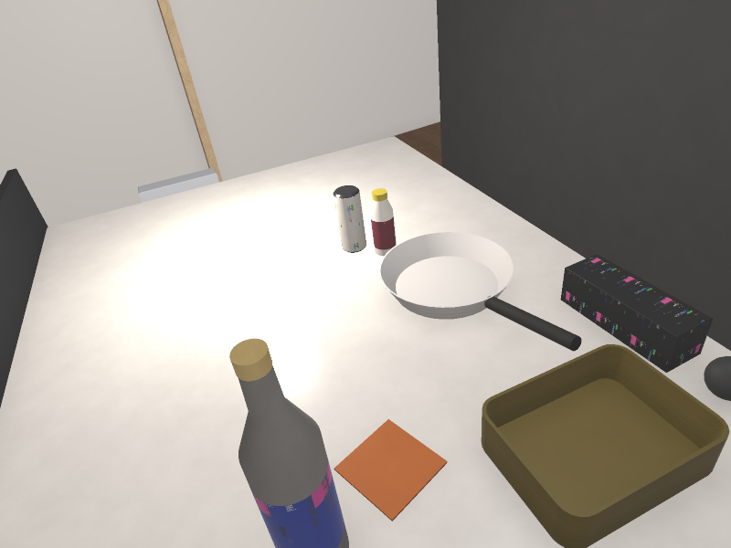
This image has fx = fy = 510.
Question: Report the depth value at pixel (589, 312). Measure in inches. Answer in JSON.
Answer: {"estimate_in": 31.7}

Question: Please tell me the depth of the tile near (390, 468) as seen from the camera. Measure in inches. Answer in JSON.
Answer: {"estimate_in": 24.8}

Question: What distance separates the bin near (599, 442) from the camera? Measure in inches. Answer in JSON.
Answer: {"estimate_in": 24.7}

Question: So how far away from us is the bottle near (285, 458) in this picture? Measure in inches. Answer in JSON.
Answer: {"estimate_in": 16.7}

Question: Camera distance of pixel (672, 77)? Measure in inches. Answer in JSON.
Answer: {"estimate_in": 34.1}

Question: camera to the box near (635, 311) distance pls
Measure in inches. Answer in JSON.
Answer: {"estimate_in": 28.3}

